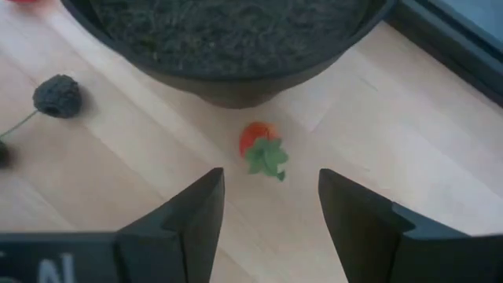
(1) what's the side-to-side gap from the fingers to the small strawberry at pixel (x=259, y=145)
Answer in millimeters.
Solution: left 6
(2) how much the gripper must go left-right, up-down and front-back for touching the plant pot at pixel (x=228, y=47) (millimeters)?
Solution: left 19, up 55, back 1
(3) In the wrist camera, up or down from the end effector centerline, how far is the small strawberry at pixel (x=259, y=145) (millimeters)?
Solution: up 1
